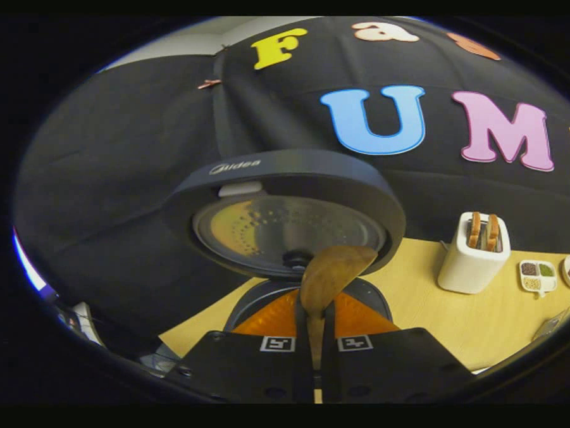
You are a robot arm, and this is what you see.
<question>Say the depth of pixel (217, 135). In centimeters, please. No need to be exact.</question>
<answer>About 67 centimeters.</answer>
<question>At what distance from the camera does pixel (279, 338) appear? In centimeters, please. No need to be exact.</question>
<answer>It's roughly 7 centimeters from the lens.</answer>
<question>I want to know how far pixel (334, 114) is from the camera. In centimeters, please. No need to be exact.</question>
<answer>Roughly 52 centimeters from the viewpoint.</answer>
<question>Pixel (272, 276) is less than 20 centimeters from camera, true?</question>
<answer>No</answer>
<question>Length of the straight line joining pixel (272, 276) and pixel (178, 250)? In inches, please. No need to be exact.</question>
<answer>I get 24 inches.</answer>
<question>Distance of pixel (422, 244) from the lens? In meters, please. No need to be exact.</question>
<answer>Roughly 0.49 meters from the viewpoint.</answer>
